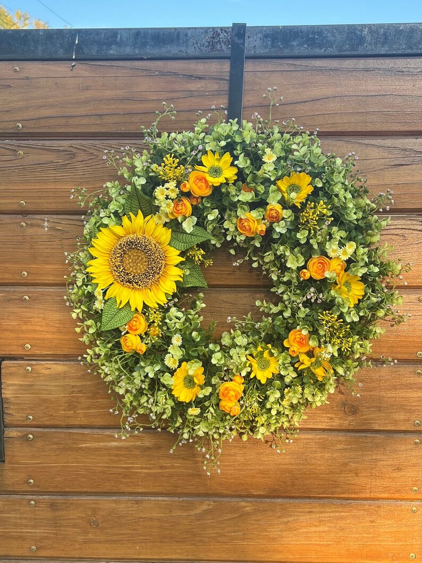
(1) Does the wreath located at (258, 228) fit in 30 centimeters of space side to side? Answer yes or no.
Solution: No.
(2) Ignore everything else; how wide is the sunflower brown center located at (137, 261)? I need it in cm. Round it.
Solution: 9
(3) Could you tell me how far apart the wreath located at (258, 228) and the dark green leaf located at (188, 238) really are? I need it in cm. Round it.
Solution: 12
